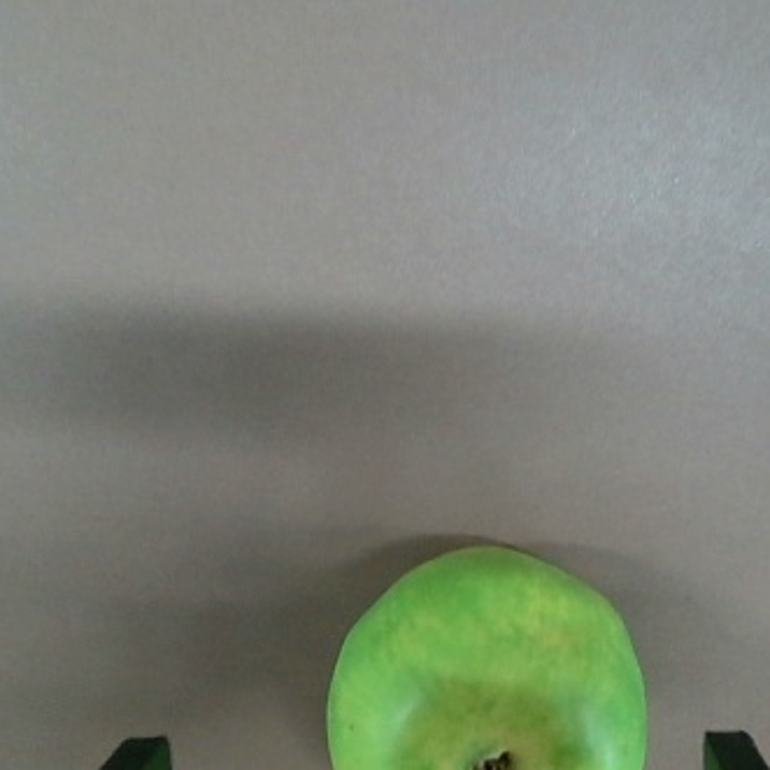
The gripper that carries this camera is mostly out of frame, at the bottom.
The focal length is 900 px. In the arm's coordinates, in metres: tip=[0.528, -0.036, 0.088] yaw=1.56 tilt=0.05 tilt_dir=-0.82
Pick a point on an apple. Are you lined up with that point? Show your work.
Apple: at (487, 719)
Where the gripper would land: (451, 686)
Gap right in the picture ~ 0.008 m
Gap up in the picture ~ -0.007 m
Picture right, in the arm's axes = (cos(yaw), sin(yaw)) = (cos(1.56), sin(1.56)) = (0.011, 1.000)
Picture up, in the arm's axes = (-sin(yaw), cos(yaw)) = (-1.000, 0.011)
Move = gap right * picture right + gap up * picture up = 0.008 * (0.011, 1.000) + (-0.007) * (-1.000, 0.011) = (0.007, 0.008) m
Target = tip + move = (0.528, -0.036) + (0.007, 0.008) = (0.535, -0.028) m
Distance to move = sqrt(0.007**2 + 0.008**2) = 0.011 m
Lined up (within 0.02 m)? 0.011 < 0.02, so yes
